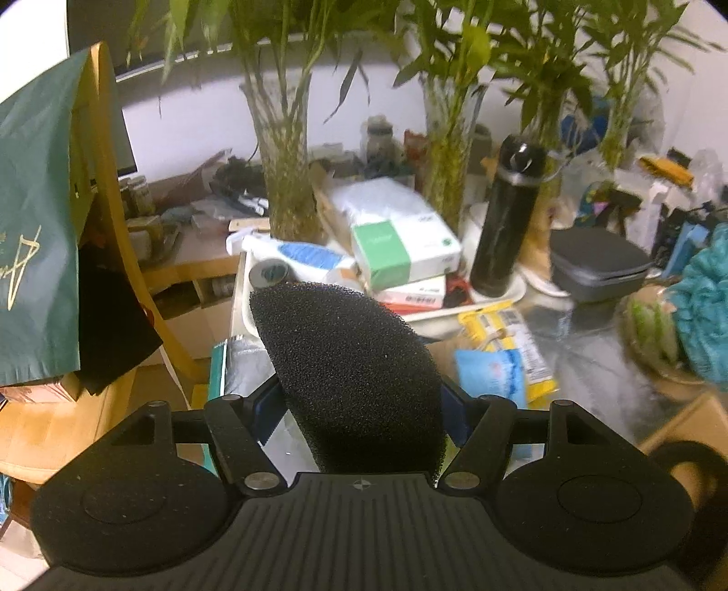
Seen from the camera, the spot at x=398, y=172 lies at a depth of 79 cm.
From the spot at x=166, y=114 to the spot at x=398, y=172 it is 71 cm.
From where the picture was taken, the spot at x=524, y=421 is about 8 cm away.
